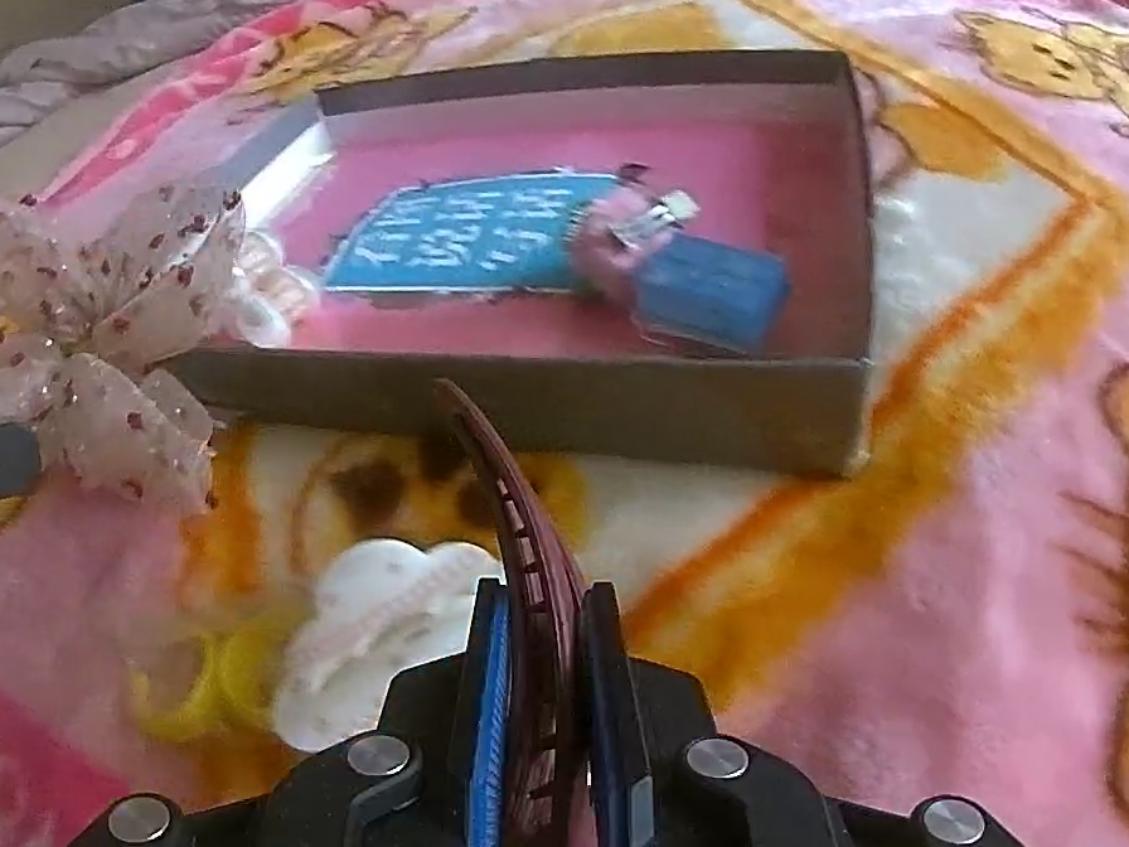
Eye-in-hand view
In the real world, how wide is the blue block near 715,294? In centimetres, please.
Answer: 4.6 cm
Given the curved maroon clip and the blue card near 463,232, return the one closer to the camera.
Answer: The curved maroon clip
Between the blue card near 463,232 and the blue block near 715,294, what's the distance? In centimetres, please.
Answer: 13.6 cm
